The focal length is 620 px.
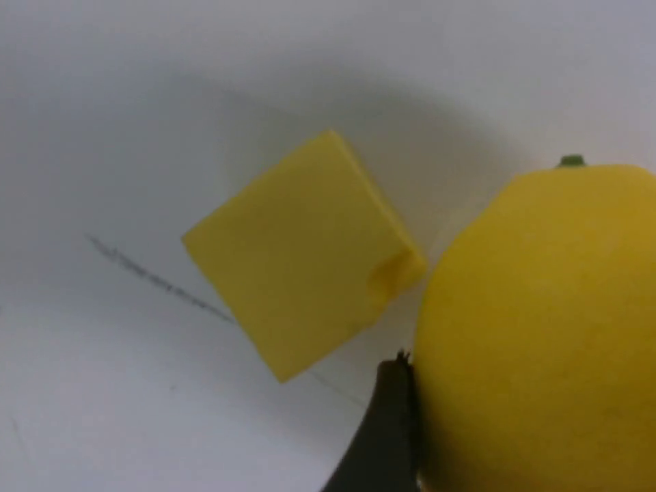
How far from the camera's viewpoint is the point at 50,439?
165 millimetres

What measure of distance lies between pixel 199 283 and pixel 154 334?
1.8cm

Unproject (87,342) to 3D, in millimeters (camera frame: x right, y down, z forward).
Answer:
(-61, 25, 161)

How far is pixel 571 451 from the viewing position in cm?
7.7

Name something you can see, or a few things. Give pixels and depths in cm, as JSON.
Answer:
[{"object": "yellow lemon", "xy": [585, 329], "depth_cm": 7.9}]

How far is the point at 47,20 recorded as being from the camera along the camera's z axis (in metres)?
0.15

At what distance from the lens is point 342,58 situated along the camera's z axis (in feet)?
0.47

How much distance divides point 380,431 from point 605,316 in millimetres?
34

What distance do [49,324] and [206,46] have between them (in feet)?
0.27

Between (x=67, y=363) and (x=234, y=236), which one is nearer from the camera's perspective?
(x=234, y=236)

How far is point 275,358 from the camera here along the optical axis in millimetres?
122

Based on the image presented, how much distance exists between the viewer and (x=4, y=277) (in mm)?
162

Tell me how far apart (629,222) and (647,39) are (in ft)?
0.24

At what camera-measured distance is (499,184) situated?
0.468 ft

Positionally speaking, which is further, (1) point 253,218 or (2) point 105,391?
(2) point 105,391

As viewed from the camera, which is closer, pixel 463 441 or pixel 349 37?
pixel 463 441

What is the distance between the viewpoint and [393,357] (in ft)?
0.49

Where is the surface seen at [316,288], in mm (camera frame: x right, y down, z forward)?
(-2, 8, 119)
